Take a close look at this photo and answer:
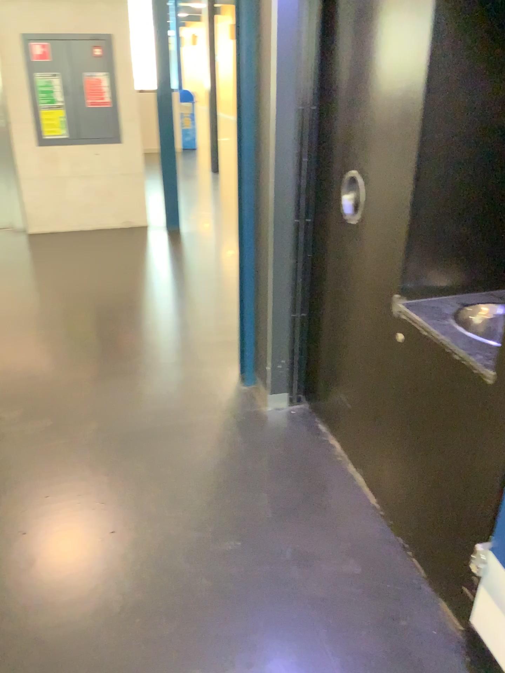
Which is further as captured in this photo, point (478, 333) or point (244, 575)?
point (244, 575)

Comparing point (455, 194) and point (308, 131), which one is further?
point (308, 131)

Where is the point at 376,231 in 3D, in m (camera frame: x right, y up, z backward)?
(0.42, 0.33, -1.89)

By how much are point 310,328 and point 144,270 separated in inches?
89.5

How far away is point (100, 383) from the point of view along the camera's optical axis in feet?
9.84

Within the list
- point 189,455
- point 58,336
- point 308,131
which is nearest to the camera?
point 308,131

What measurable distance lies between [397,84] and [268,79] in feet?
2.18

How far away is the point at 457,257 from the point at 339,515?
1.04 m

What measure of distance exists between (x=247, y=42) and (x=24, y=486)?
1967 millimetres

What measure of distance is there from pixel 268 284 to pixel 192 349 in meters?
0.96

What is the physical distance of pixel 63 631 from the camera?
169 centimetres

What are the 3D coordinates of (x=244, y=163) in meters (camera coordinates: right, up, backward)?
(-0.03, 0.70, -2.36)

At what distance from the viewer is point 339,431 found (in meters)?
2.45

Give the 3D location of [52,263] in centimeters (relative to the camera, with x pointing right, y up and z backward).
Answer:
(-170, 57, -480)

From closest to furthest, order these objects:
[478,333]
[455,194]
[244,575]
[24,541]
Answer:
[478,333] → [455,194] → [244,575] → [24,541]

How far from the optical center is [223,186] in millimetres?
2639

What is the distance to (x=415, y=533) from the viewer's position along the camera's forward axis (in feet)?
6.10

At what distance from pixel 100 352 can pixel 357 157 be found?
1969mm

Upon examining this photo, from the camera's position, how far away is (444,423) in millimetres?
1663

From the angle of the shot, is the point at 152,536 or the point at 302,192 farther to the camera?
the point at 302,192

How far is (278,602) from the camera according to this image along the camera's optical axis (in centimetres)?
178

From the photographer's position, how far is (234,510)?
2158 millimetres

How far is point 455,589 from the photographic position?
1.75m
